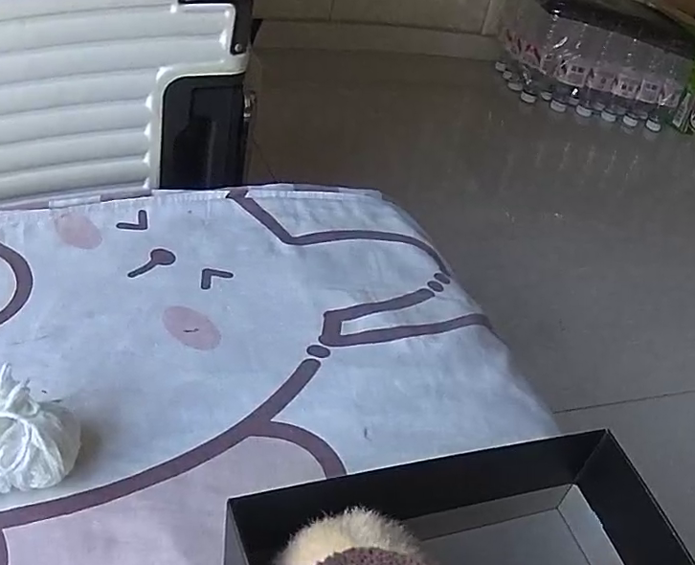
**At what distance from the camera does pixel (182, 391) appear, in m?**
0.403 m

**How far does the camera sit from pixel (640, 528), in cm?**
30.2 cm

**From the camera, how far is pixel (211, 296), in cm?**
47.9 cm

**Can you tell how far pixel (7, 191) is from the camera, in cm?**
51.4 cm

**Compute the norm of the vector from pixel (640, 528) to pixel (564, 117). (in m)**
1.255 m

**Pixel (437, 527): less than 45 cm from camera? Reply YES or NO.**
YES

